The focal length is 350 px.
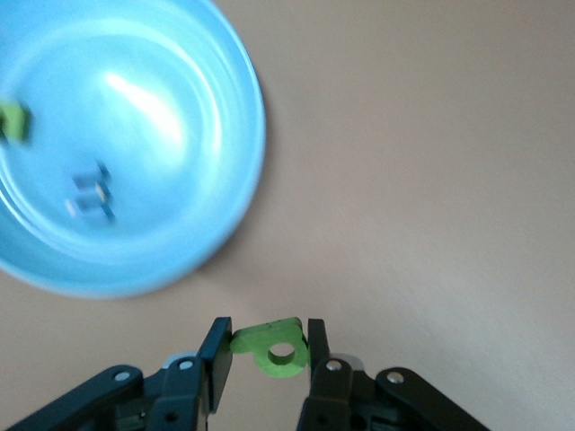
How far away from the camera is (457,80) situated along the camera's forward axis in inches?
9.29

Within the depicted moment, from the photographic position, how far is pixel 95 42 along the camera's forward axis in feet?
0.724

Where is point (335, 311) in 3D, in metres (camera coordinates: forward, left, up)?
(0.239, -0.031, -0.063)

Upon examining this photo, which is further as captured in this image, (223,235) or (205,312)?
(205,312)

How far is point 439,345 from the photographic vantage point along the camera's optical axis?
0.243 meters

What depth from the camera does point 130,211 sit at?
22.6cm

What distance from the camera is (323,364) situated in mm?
118

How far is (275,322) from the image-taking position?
164mm

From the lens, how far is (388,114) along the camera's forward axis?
23.5cm

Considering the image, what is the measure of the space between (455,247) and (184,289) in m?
0.188

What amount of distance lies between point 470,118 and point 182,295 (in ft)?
0.755

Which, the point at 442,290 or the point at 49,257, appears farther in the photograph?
the point at 442,290

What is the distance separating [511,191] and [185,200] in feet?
0.732

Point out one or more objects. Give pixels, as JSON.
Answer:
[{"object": "small green letter", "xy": [274, 351]}]

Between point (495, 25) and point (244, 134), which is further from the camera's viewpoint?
point (495, 25)

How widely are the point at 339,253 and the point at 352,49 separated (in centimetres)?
13.8

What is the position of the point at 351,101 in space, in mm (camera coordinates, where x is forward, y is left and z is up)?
(234, -41, 79)

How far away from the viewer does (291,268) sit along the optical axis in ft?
0.776
